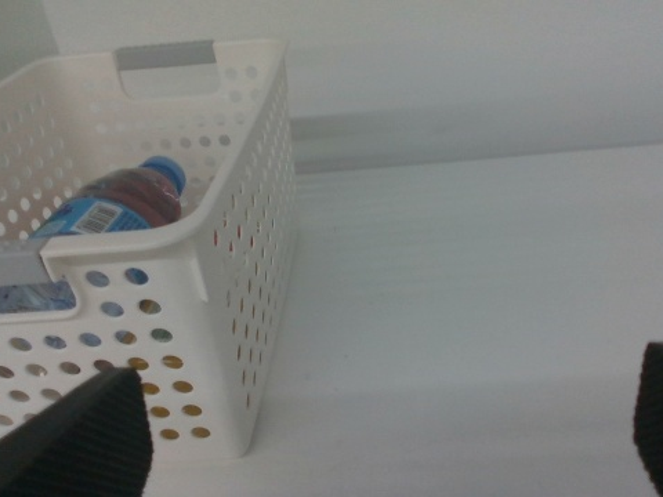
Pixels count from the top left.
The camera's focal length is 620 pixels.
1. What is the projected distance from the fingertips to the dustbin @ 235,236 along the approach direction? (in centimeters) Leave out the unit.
16.3
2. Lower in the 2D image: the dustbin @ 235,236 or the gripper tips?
The gripper tips.
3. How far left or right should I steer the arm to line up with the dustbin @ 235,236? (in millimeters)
left: 63
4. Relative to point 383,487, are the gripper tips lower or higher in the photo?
Higher.
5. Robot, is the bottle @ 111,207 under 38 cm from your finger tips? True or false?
True.
